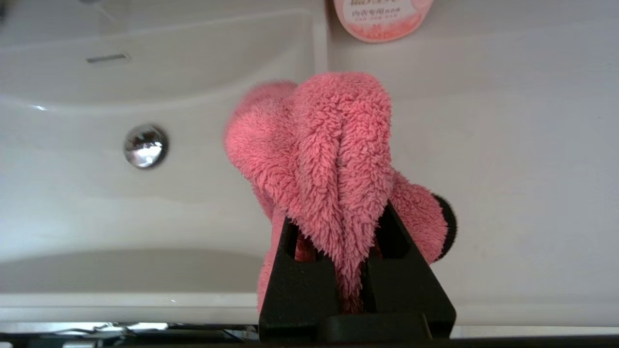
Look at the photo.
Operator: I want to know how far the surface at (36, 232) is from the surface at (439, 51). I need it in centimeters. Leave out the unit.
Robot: 64.8
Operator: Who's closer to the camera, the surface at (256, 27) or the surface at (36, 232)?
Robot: surface at (256, 27)
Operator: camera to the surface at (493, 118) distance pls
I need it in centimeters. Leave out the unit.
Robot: 36.0
